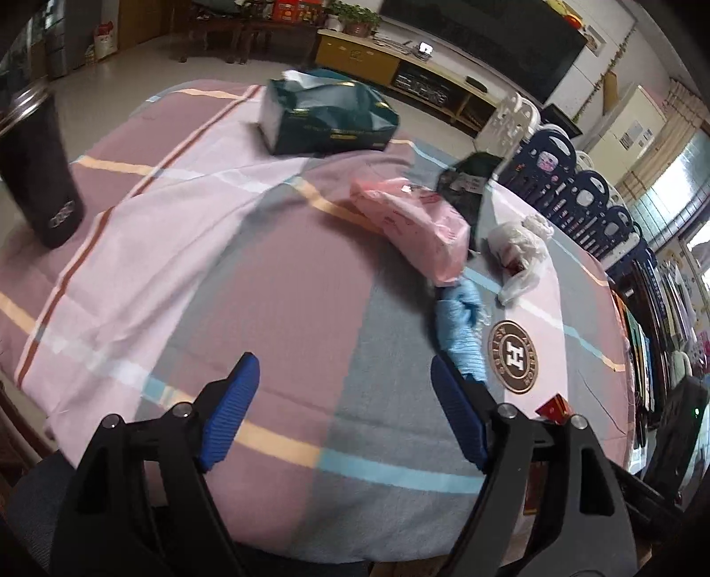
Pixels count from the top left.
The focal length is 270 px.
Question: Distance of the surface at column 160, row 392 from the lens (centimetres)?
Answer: 13.4 centimetres.

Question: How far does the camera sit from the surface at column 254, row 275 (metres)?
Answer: 0.195 metres.

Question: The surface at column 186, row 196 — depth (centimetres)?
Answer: 20.8 centimetres.

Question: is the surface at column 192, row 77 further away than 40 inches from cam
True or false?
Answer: True.

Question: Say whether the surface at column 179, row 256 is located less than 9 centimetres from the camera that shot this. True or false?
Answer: False.

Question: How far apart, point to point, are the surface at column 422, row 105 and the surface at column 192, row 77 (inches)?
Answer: 70.4 inches.

